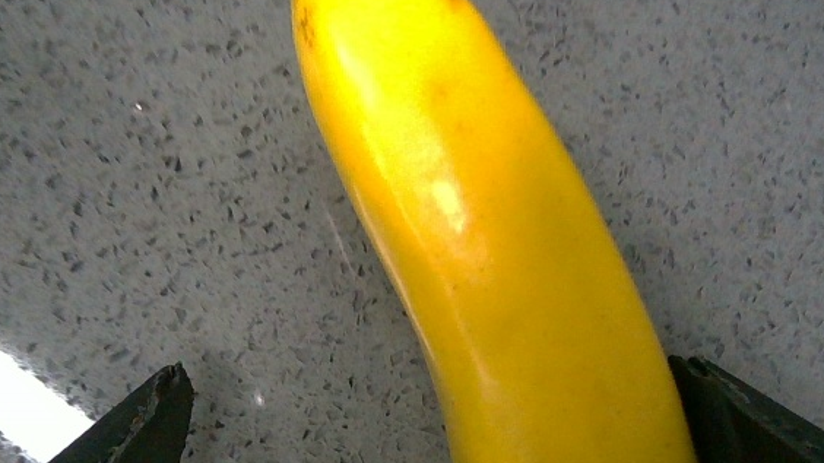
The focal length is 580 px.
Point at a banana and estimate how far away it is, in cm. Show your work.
Pixel: (478, 268)
Endpoints: (401, 296), (608, 231)
Size in pixels = sqrt((608 - 401)**2 + (296 - 231)**2) = 217 px
Actual size ~ 3.5 cm
Distance = focal length * actual size / size in pixels = 580 * 3.5 / 217 = 9.4 cm
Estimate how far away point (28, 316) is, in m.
0.114
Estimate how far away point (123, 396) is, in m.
0.114
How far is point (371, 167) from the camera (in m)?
0.094
